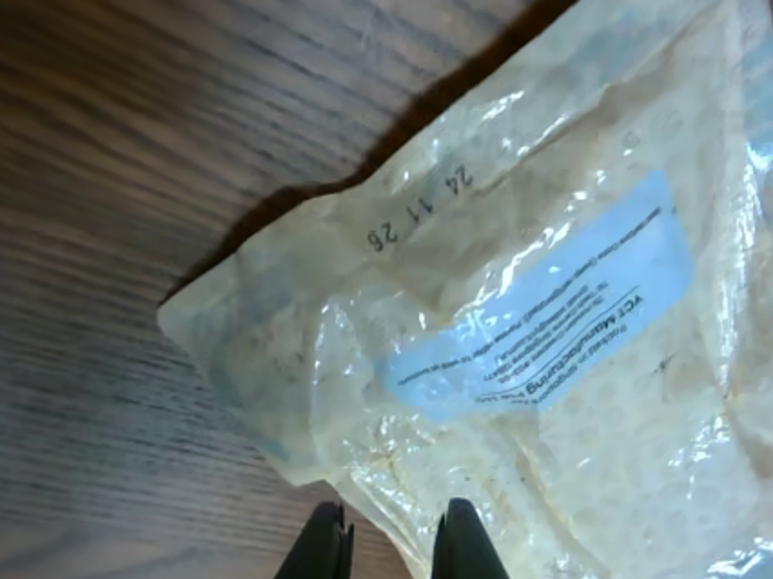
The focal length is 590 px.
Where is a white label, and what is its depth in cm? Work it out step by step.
Position in the image: (501, 363)
Endpoints: (424, 411), (683, 231)
Size in pixels = √((683 - 424)² + (411 - 231)²) = 315 px
Real size ≈ 7.1 cm
Depth = focal length × real size / size in pixels = 590 × 7.1 / 315 = 13.3 cm
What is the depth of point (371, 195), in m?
0.129
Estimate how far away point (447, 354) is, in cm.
12.5
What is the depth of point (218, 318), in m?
0.137
